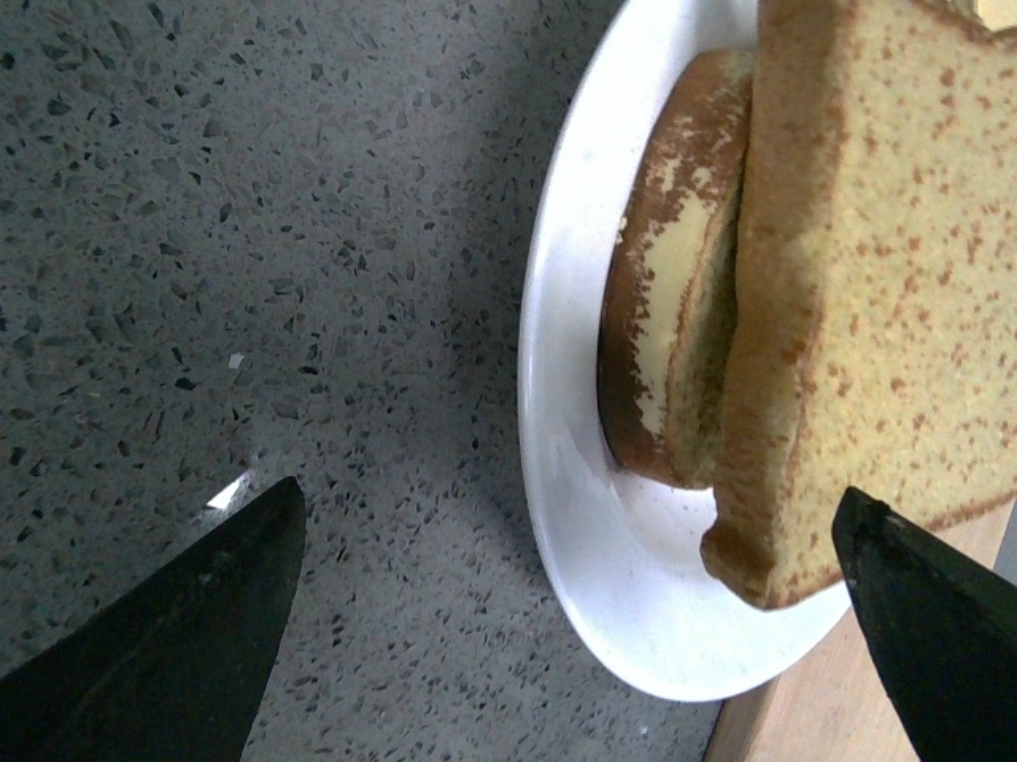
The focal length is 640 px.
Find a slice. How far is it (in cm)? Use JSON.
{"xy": [669, 294], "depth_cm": 12.2}
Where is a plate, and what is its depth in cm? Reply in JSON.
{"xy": [615, 532], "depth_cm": 14.0}
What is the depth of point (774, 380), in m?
0.11
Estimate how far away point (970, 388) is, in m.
0.14
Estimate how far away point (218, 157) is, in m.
0.10
